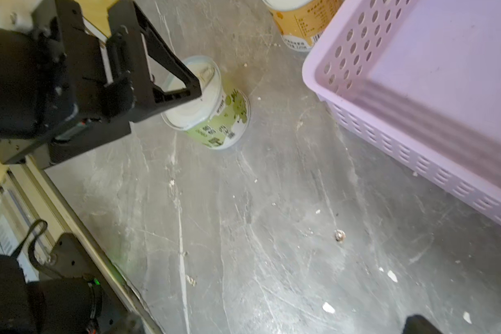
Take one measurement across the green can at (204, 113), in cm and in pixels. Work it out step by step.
Actual size ≈ 6.1 cm
Endpoints: (192, 137), (222, 80)
Size in pixels = √((222 - 192)² + (137 - 80)²) = 64 px
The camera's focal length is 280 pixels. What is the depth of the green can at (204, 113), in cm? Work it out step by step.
Distance from the camera = focal length · actual size / size in pixels = 280 · 6.1 / 64 = 26.7 cm
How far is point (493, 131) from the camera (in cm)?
22.4
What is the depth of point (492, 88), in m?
0.232
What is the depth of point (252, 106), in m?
0.318
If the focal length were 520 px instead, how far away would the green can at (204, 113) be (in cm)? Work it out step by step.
Distance from the camera = focal length · actual size / size in pixels = 520 · 6.1 / 64 = 49.6 cm
